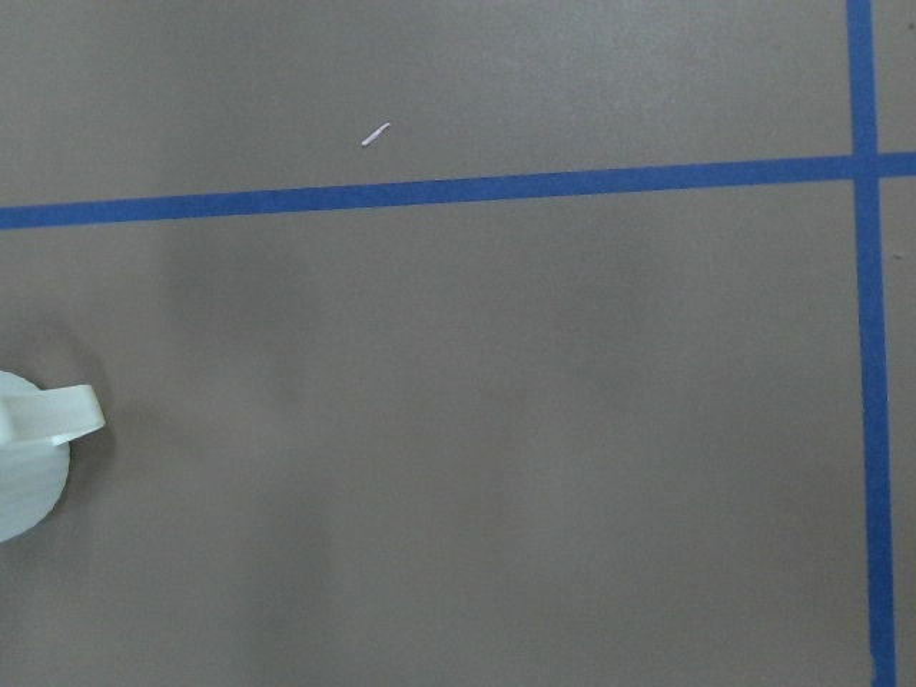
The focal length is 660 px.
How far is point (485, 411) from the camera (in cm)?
28.2
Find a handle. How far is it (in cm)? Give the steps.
Position in the image: (55, 415)
Edge pixels: (46, 391), (53, 445)
Span in the image = sqrt((53 - 46)^2 + (445 - 391)^2) = 54 px
Physical span: about 2.2 cm
Distance from the camera = focal length * physical span / span in the image = 660 * 2.2 / 54 = 26.9 cm
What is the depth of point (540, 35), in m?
0.280
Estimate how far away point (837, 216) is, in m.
0.272
